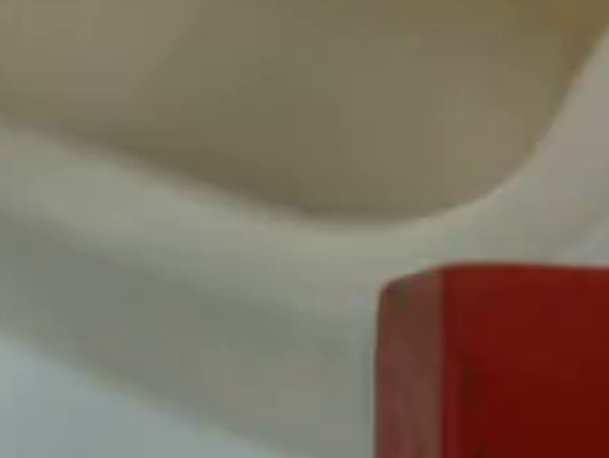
Q1. Depth reading at the surface at <3, 60>? (in millimetres)
A1. 528

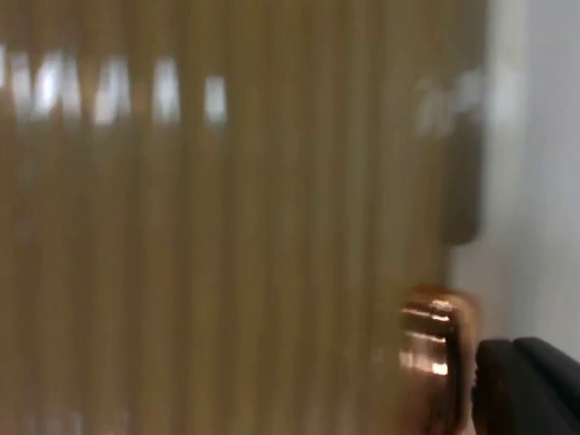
Q2. Depth reading at the surface at <519, 348>? (in millimetres)
A2. 111

